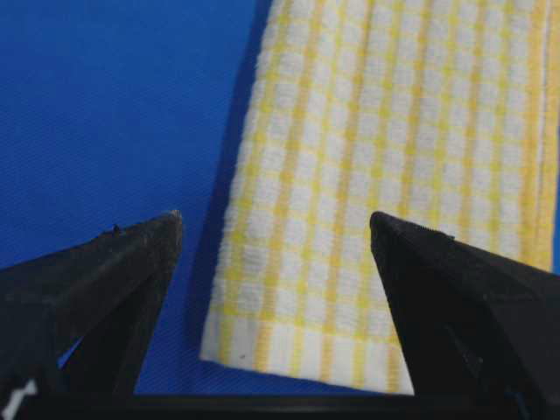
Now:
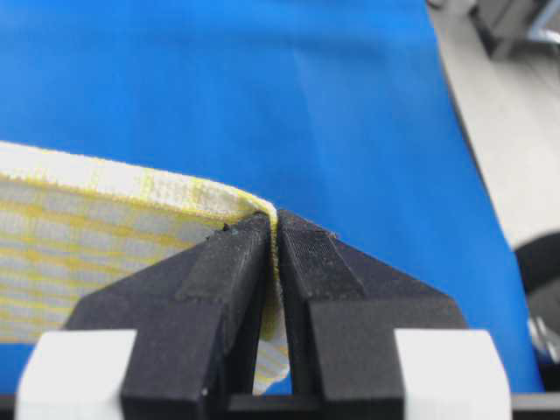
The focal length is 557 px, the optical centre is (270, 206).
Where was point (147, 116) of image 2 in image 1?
out of view
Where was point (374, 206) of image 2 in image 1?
out of view
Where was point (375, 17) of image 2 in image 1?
out of view
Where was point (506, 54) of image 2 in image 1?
out of view
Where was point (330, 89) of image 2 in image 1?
out of view
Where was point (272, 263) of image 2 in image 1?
moved
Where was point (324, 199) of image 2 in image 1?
out of view
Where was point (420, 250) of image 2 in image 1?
out of view
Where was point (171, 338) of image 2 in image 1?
on the gripper
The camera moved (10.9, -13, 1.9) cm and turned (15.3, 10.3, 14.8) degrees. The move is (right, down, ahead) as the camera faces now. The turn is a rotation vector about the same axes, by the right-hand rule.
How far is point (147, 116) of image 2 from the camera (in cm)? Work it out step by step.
Match in image 1: out of view, so can't triangulate
Estimated depth: about 36.7 cm
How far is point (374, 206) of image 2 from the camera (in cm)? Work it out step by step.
Match in image 1: out of view, so can't triangulate
Estimated depth: about 36.5 cm
